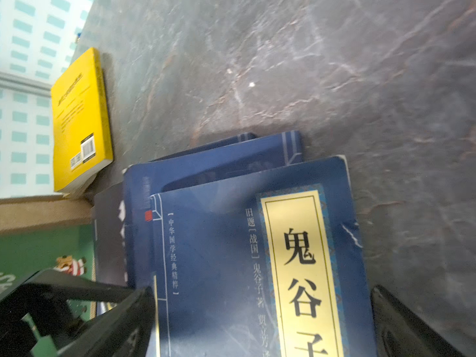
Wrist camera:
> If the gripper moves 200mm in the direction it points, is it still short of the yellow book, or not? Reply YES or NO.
YES
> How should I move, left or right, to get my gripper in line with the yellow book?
Compared with the jaws, the yellow book is off to the left.
